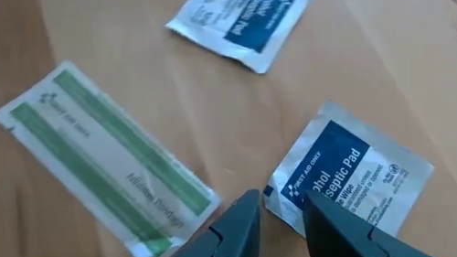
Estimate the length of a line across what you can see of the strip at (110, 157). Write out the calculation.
Actual size ~ 3.6 cm
Endpoints: (73, 195), (140, 127)
Size in the image = sqrt((140 - 73)**2 + (195 - 127)**2) = 95 px
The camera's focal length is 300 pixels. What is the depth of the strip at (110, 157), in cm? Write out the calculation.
Distance = focal length * actual size / size in the image = 300 * 3.6 / 95 = 11.4 cm
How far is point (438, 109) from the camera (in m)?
0.128
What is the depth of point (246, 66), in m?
0.130
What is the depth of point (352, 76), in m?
0.131
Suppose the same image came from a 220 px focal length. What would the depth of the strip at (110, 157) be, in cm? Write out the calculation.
Distance = focal length * actual size / size in the image = 220 * 3.6 / 95 = 8.3 cm
